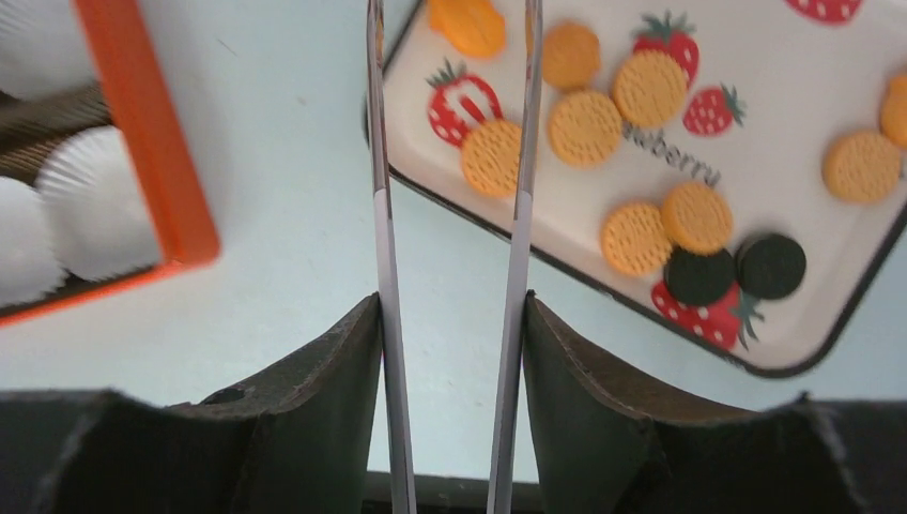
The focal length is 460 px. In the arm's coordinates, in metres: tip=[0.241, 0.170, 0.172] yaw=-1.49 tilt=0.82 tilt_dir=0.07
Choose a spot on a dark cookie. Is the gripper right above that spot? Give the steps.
Dark cookie: pixel (697, 273)
Spot straight below the gripper: (450, 264)
Gap right in the image ≈ 0.163 m
Gap up in the image ≈ -0.004 m
Image right, in the arm's axes = (cos(yaw), sin(yaw)) = (cos(-1.49), sin(-1.49)) = (0.081, -0.997)
Image up, in the arm's axes = (-sin(yaw), cos(yaw)) = (0.997, 0.081)
Move = gap right * image right + gap up * image up = 0.163 * (0.081, -0.997) + (-0.004) * (0.997, 0.081) = (0.009, -0.163) m
New position = tip + move = (0.241, 0.170) + (0.009, -0.163) = (0.250, 0.007) m
Distance to move = sqrt(0.009^2 + (-0.163)^2) = 0.163 m
Lined up (within 0.02 m)? 0.163 >= 0.02, so no
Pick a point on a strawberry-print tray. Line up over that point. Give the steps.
Strawberry-print tray: pixel (788, 61)
Spot straight below the gripper: (450, 264)
Gap right in the image ≈ 0.227 m
Gap up in the image ≈ 0.138 m
Image right, in the arm's axes = (cos(yaw), sin(yaw)) = (cos(-1.49), sin(-1.49)) = (0.081, -0.997)
Image up, in the arm's axes = (-sin(yaw), cos(yaw)) = (0.997, 0.081)
Move = gap right * image right + gap up * image up = 0.227 * (0.081, -0.997) + 0.138 * (0.997, 0.081) = (0.156, -0.215) m
New position = tip + move = (0.241, 0.170) + (0.156, -0.215) = (0.397, -0.045) m
Distance to move = sqrt(0.156^2 + (-0.215)^2) = 0.266 m
Lined up before moving (within 0.02 m)? 0.266 >= 0.02, so no
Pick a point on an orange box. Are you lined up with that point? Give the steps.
Orange box: pixel (142, 112)
Spot straight below the gripper: (450, 264)
Gap right in the image ≈ -0.171 m
Gap up in the image ≈ 0.089 m
Image right, in the arm's axes = (cos(yaw), sin(yaw)) = (cos(-1.49), sin(-1.49)) = (0.081, -0.997)
Image up, in the arm's axes = (-sin(yaw), cos(yaw)) = (0.997, 0.081)
Move = gap right * image right + gap up * image up = -0.171 * (0.081, -0.997) + 0.089 * (0.997, 0.081) = (0.075, 0.178) m
New position = tip + move = (0.241, 0.170) + (0.075, 0.178) = (0.316, 0.348) m
Distance to move = sqrt(0.075^2 + 0.178^2) = 0.193 m
Lined up (within 0.02 m)? 0.193 >= 0.02, so no
